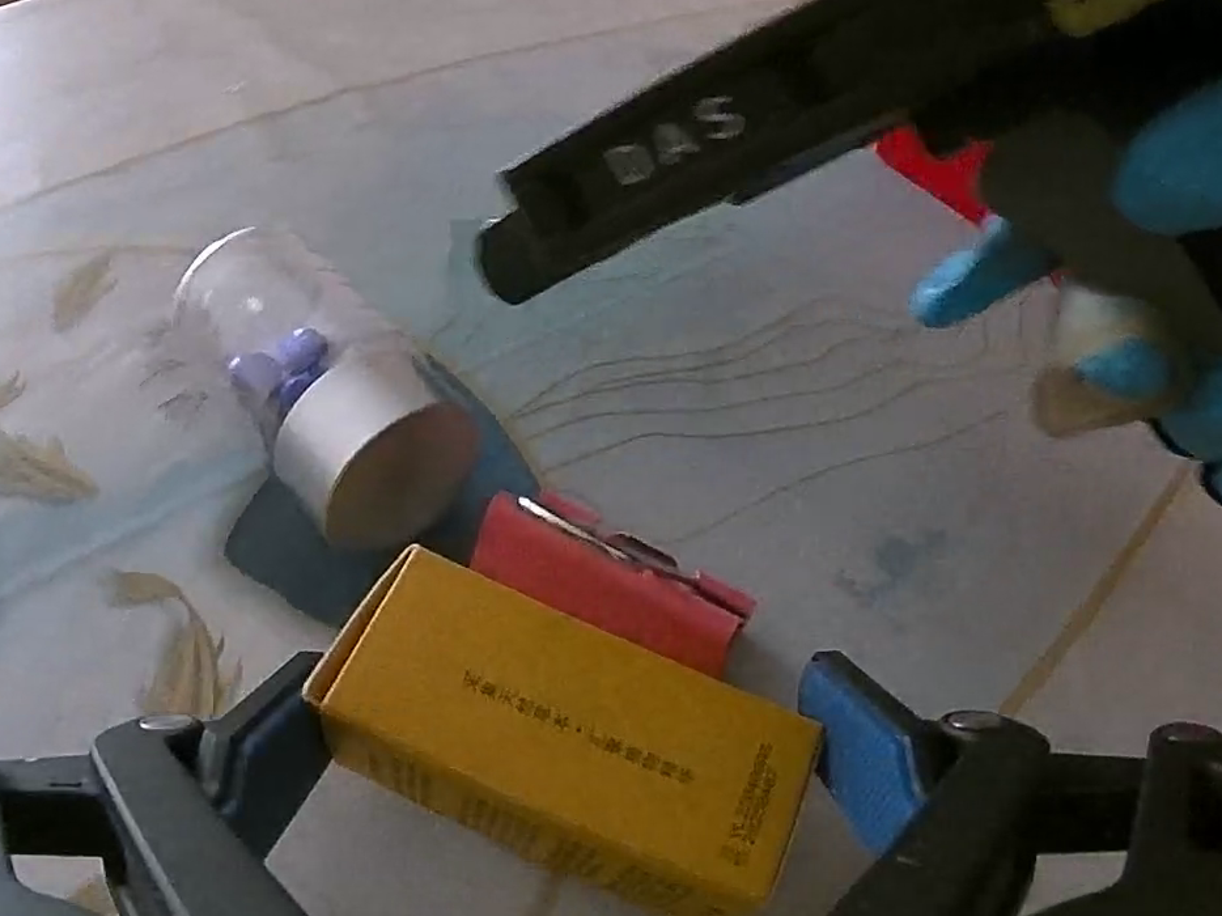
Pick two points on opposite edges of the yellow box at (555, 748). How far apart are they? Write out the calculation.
Physical span: about 3.3 cm
Opposite edges: (511, 850), (607, 633)
Apparent span = sqrt((607 - 511)^2 + (850 - 633)^2) = 237 px
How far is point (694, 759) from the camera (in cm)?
12.4
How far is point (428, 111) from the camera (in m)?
0.32
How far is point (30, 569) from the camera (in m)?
0.17
